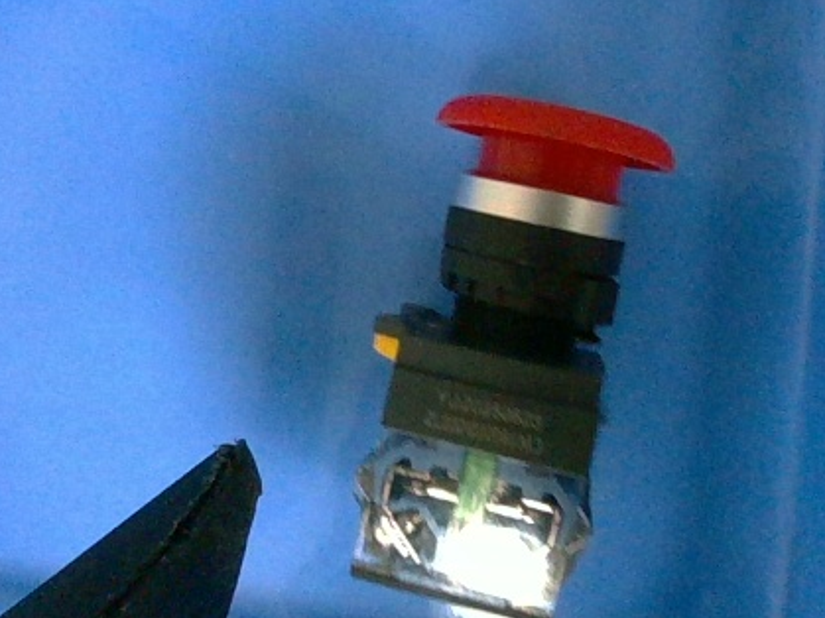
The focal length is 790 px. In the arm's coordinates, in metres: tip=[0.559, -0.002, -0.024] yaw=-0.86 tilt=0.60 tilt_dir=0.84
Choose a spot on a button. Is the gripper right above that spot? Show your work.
Button: pixel (499, 376)
Spot straight below the gripper: (556, 438)
Gap right in the picture ≈ -0.009 m
Gap up in the picture ≈ 0.009 m
Picture right, in the arm's axes = (cos(yaw), sin(yaw)) = (cos(-0.86), sin(-0.86)) = (0.652, -0.758)
Picture up, in the arm's axes = (-sin(yaw), cos(yaw)) = (0.758, 0.652)
Move = gap right × picture right + gap up × picture up = -0.009 × (0.652, -0.758) + 0.009 × (0.758, 0.652) = (0.001, 0.013) m
Target = tip + move = (0.559, -0.002) + (0.001, 0.013) = (0.560, 0.011) m
Distance to move = √(0.001² + 0.013²) = 0.013 m
Lined up (within 0.02 m)? 0.013 < 0.02, so yes
